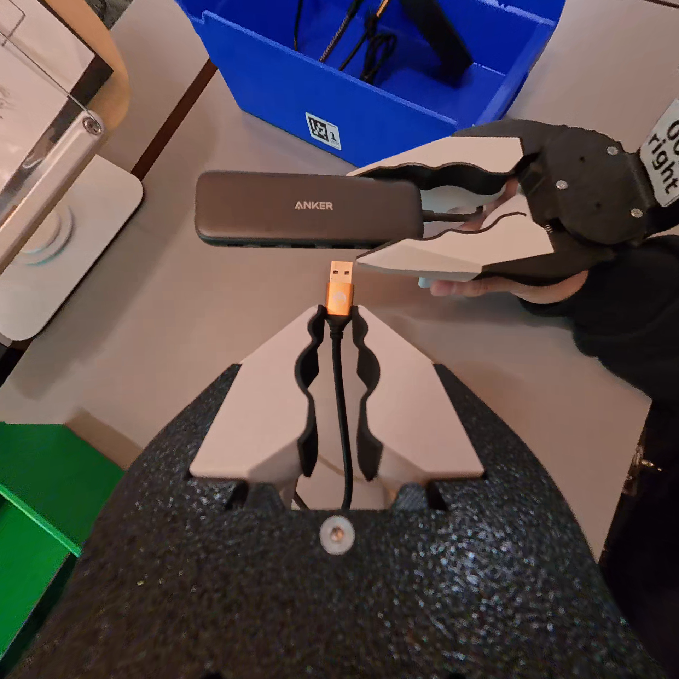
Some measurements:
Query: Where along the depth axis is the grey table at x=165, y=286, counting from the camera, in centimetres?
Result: Maybe 31 centimetres.
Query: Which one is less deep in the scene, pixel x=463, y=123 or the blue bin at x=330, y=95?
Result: The blue bin at x=330, y=95 is in front.
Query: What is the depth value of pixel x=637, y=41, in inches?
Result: Estimated at 13 inches.
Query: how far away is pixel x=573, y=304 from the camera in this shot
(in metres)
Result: 0.23 metres or so.
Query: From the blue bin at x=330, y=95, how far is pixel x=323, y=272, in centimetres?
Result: It's about 15 centimetres.
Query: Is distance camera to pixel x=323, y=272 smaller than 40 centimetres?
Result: yes
